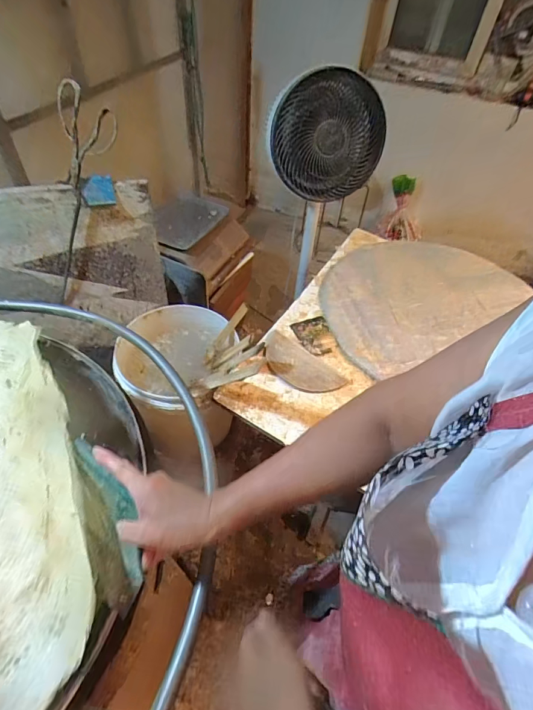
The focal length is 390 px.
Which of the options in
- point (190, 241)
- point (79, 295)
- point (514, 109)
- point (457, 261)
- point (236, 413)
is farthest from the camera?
point (514, 109)

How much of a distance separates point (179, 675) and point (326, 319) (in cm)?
74.7

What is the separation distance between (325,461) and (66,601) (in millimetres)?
313

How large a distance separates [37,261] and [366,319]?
2.603 ft

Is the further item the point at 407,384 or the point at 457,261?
the point at 457,261

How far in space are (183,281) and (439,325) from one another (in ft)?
2.65

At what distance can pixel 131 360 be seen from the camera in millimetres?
945

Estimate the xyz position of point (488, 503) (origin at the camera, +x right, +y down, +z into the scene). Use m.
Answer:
(0.127, 0.085, 0.220)

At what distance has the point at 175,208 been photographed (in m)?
1.37

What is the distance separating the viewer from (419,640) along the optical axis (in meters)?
0.19

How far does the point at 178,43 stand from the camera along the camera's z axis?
58.79 inches

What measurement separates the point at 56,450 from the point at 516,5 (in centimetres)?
221.1

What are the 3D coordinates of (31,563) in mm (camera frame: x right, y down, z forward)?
(-270, 239, 443)

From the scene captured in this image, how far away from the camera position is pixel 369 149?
0.96 metres

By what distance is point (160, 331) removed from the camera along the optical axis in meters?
1.00

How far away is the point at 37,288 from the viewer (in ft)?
3.03

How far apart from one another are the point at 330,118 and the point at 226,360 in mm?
624

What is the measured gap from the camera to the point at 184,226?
140.5 centimetres

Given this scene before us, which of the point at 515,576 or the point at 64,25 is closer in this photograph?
the point at 515,576

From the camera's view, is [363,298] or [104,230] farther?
[363,298]

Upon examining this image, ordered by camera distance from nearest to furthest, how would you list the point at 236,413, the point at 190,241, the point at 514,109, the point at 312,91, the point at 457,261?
the point at 236,413
the point at 312,91
the point at 457,261
the point at 190,241
the point at 514,109

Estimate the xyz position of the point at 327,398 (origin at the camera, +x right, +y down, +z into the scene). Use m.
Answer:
(0.131, 0.094, 0.829)

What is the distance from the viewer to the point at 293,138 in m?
0.92
